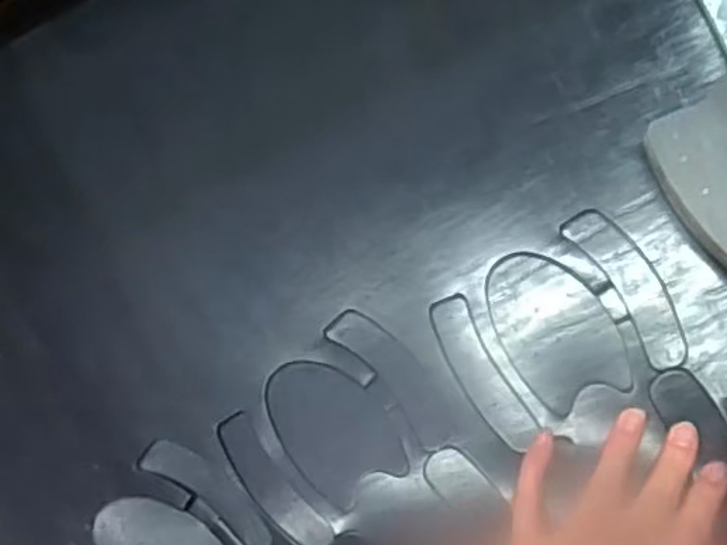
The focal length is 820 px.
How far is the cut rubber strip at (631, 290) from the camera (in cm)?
41.2
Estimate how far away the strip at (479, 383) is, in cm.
41.9
